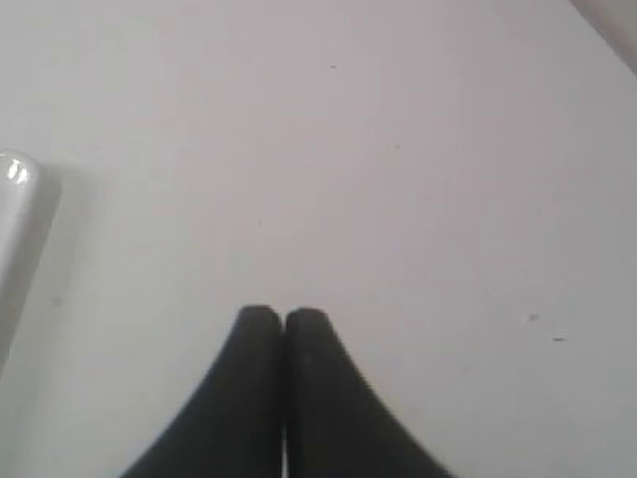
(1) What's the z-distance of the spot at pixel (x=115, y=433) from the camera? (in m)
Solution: Looking through the camera, the spot at pixel (x=115, y=433) is about 0.281 m away.
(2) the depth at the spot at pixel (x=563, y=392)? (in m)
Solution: From where the picture was taken, the spot at pixel (x=563, y=392) is about 0.300 m away.
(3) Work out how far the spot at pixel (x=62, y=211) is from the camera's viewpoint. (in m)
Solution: From the lens, the spot at pixel (x=62, y=211) is about 0.364 m away.
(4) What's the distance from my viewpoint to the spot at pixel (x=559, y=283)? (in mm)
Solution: The spot at pixel (x=559, y=283) sits 340 mm from the camera.
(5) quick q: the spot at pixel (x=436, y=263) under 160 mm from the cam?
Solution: no
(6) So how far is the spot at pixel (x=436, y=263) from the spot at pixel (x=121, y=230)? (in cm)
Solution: In the real scene, the spot at pixel (x=436, y=263) and the spot at pixel (x=121, y=230) are separated by 14.3 cm, point to point.
